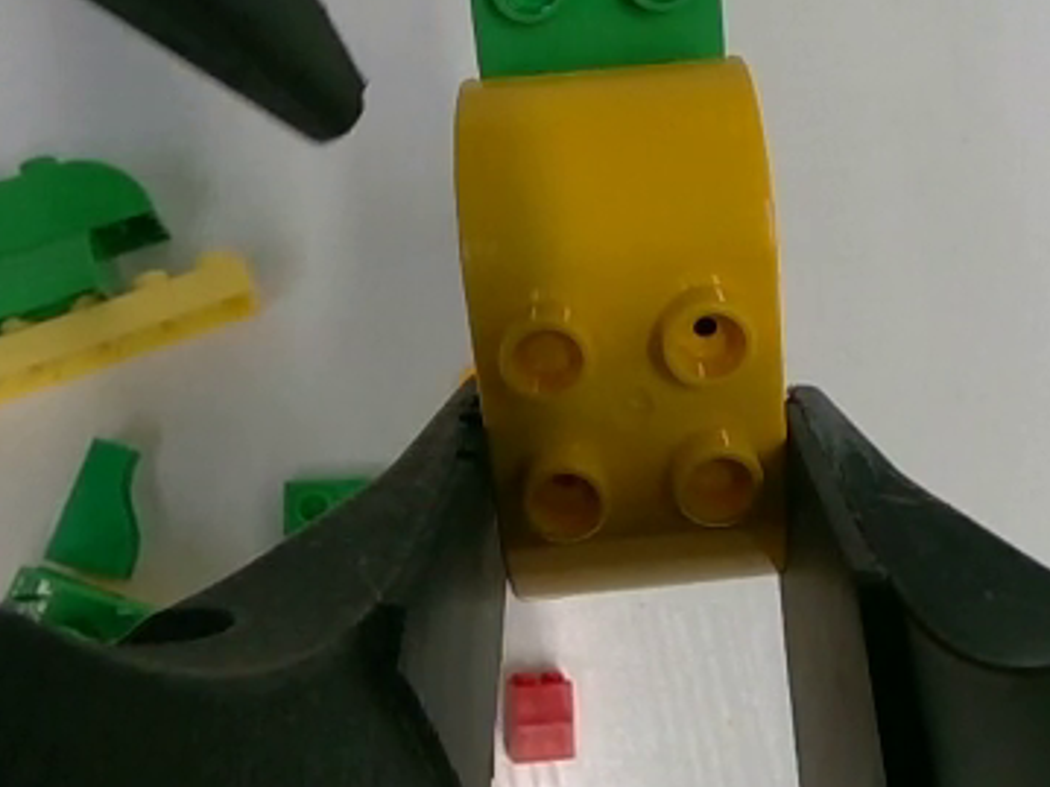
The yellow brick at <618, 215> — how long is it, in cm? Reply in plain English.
5.8 centimetres.
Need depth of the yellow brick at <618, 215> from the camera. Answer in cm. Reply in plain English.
11.7 centimetres.
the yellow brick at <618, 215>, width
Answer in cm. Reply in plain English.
Best guess: 3.1 centimetres.
